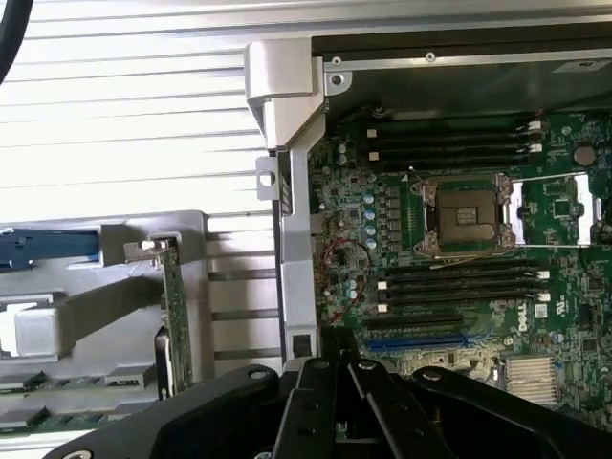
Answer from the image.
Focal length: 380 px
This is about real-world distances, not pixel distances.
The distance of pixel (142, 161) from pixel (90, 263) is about 108 mm.
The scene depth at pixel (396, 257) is 354 mm.
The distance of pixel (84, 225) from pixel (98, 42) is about 179 mm.
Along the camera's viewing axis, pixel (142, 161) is 367 mm out.
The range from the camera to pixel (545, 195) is 355 mm.
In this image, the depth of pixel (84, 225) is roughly 359 mm.
